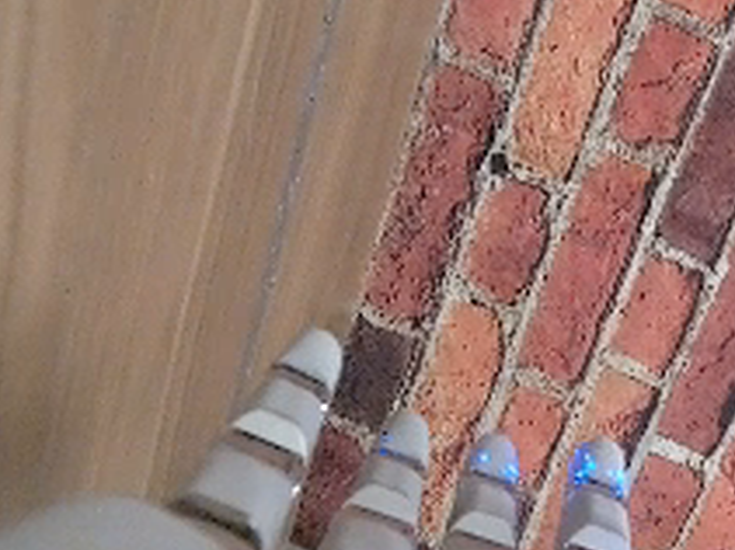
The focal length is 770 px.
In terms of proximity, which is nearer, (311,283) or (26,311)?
(26,311)

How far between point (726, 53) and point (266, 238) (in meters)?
0.395

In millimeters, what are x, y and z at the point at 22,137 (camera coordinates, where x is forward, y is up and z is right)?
(201, 25, -72)

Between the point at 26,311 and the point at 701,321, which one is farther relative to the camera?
the point at 701,321

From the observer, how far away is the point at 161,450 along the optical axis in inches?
13.24

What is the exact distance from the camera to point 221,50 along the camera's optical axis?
0.283 m

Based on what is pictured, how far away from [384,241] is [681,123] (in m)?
0.249

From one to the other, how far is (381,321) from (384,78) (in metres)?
0.206

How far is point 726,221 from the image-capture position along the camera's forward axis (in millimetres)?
592

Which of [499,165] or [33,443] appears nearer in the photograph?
[33,443]

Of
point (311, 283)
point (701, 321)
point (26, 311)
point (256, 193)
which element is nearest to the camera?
point (26, 311)

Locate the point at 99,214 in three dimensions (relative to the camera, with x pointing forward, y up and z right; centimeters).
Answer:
(24.0, 1.3, -6.9)

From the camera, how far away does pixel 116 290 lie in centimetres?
26.3

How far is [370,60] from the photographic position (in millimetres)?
467

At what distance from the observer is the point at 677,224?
1.971 feet

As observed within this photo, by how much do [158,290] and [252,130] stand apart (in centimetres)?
7.3

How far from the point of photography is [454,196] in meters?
0.633

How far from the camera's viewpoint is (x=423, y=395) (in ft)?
2.166

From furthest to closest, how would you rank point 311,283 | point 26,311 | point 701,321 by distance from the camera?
point 701,321 > point 311,283 > point 26,311

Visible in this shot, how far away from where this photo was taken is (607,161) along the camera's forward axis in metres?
0.606

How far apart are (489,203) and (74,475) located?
0.421m

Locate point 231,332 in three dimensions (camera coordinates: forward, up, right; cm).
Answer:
(37.9, -2.6, -5.8)

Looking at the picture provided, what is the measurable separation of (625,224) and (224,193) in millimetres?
386
